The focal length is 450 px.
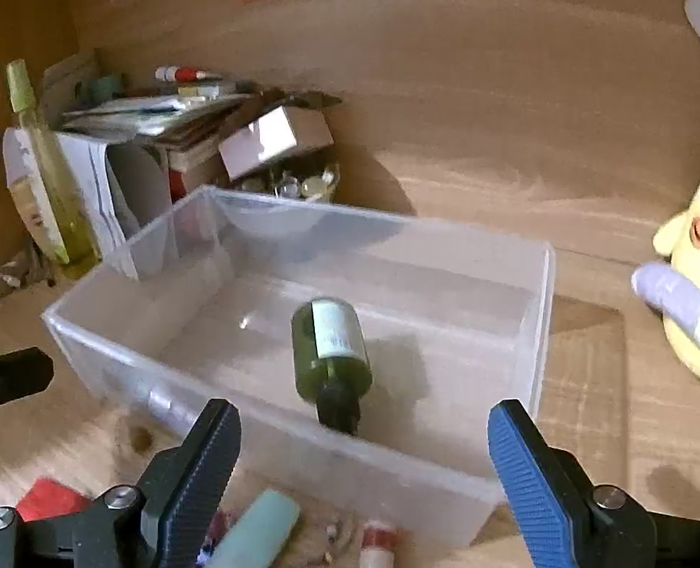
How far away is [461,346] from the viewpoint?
285 millimetres

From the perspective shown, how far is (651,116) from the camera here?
26.5 cm

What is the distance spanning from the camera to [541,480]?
76 millimetres

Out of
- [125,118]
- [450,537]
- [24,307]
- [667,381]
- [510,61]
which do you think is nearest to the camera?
[450,537]

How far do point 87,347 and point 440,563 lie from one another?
208 millimetres

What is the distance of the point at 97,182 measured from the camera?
1.027 ft

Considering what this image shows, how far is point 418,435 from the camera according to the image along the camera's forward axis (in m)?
0.23

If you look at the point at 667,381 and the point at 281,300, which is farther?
the point at 281,300

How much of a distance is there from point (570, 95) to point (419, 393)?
0.24 meters

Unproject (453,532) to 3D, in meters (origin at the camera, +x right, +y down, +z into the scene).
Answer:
(0.045, 0.110, 0.172)

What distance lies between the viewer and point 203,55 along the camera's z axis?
389 millimetres

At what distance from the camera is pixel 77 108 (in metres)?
0.40

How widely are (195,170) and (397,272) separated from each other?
194 mm

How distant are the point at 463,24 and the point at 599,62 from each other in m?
0.11

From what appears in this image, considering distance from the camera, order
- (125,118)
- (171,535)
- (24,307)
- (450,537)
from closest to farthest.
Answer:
(171,535), (450,537), (125,118), (24,307)

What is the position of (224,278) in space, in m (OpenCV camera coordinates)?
(-0.102, -0.005, 0.353)

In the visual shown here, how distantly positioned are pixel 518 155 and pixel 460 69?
84mm

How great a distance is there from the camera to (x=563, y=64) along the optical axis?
276 mm

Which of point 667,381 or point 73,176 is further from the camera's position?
point 73,176

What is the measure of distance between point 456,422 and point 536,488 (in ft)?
0.55

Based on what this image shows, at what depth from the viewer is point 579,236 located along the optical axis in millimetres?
349

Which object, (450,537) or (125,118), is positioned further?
(125,118)

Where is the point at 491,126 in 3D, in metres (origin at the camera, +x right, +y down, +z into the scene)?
(0.112, -0.126, 0.330)
